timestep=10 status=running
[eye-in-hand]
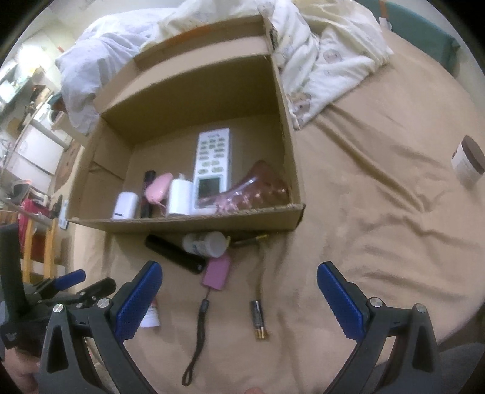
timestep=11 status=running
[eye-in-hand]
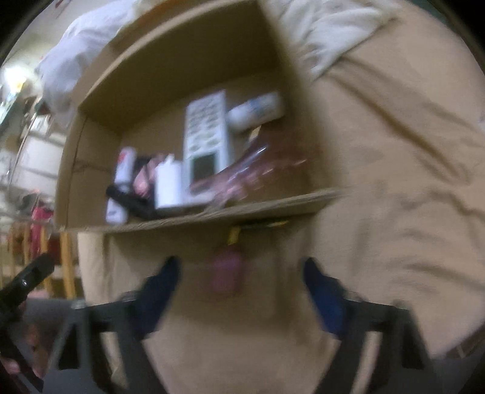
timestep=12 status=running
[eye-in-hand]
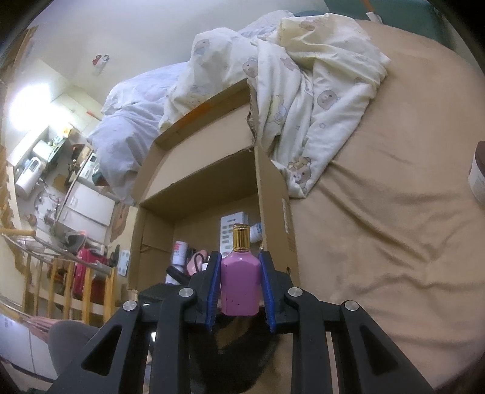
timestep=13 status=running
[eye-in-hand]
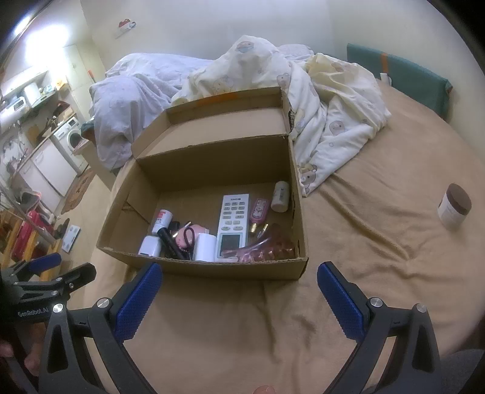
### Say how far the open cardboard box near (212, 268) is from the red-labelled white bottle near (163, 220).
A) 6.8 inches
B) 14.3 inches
A)

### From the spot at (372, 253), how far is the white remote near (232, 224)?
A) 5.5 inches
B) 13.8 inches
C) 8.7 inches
C)

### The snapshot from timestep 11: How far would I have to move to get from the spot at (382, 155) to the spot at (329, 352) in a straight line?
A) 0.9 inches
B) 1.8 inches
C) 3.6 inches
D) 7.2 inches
D)

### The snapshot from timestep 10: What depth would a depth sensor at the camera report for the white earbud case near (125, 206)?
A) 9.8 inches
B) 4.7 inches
A)

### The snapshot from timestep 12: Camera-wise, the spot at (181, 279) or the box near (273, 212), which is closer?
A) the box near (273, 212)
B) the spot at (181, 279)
A)

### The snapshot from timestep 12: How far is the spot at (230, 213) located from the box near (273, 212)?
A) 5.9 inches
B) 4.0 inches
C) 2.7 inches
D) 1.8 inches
A)

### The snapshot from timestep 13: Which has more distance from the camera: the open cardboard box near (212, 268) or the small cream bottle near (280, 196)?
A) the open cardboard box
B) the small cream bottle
B)

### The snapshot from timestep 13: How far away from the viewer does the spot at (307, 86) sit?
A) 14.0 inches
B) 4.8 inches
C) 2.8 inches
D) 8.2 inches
A)

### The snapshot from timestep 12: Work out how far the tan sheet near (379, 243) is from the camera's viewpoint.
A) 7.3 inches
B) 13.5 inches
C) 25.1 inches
A)

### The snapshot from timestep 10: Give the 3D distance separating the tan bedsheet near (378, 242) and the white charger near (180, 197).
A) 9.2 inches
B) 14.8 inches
A)

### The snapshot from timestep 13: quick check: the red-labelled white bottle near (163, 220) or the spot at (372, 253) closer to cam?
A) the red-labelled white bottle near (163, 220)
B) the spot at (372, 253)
B)

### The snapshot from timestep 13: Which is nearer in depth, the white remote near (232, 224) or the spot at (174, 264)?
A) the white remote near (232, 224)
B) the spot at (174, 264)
B)

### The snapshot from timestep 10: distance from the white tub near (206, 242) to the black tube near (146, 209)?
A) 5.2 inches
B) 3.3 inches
A)

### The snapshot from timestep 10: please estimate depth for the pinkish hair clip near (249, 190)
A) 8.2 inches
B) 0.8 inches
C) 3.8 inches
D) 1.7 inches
A)

